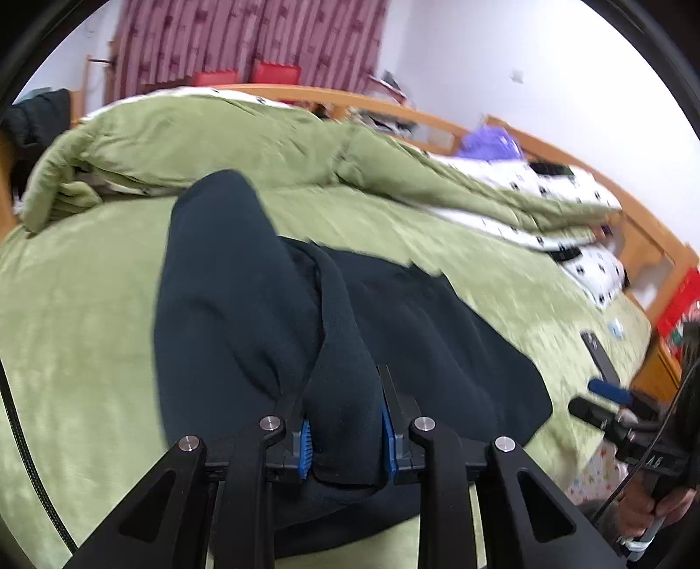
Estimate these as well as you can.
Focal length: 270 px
point (299, 319) depth:
0.160m
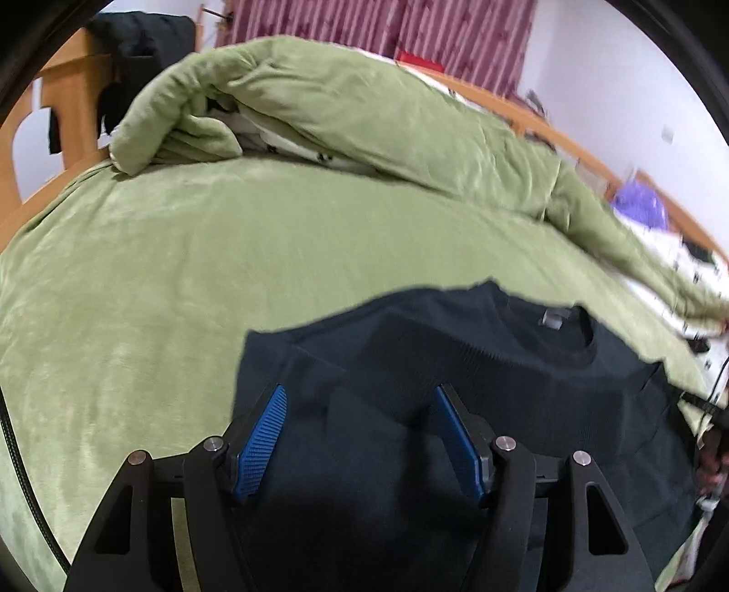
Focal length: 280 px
point (323, 262) depth:
0.251m
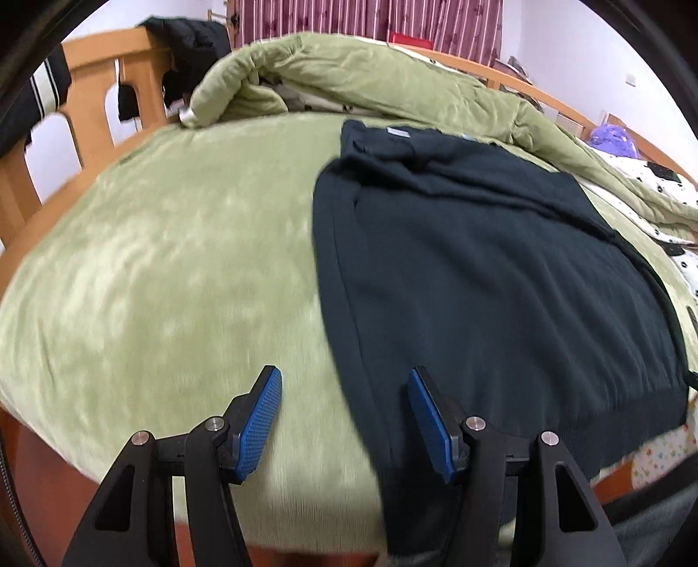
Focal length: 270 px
point (179, 490) depth:
0.090m
